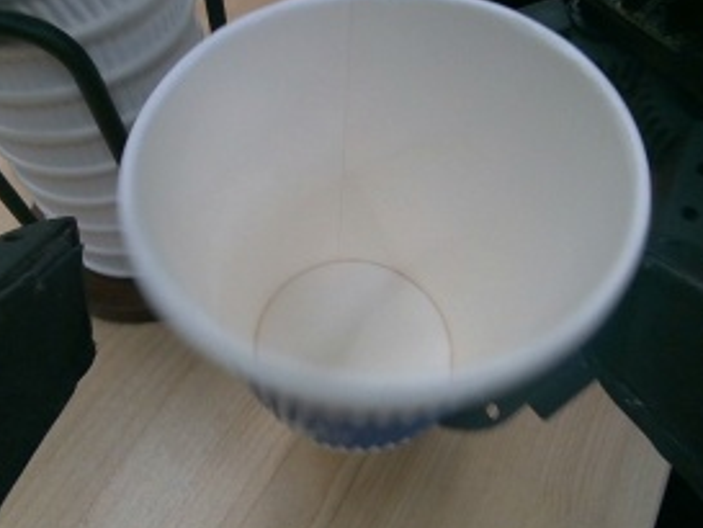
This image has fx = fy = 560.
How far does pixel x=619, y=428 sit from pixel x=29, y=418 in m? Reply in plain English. Straight line: 0.188 m.
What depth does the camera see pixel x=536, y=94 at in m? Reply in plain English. Around 0.105 m.
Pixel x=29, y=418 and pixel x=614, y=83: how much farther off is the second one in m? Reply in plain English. Pixel x=614, y=83 is 0.061 m farther back.
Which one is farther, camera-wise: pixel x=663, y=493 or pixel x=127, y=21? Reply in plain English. Pixel x=663, y=493 is farther.
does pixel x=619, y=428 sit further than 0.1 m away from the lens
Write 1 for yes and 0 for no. 1
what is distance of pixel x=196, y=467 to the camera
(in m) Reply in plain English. I'd estimate 0.190 m.
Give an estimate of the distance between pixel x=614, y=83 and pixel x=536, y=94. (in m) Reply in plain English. That's roughly 0.044 m.
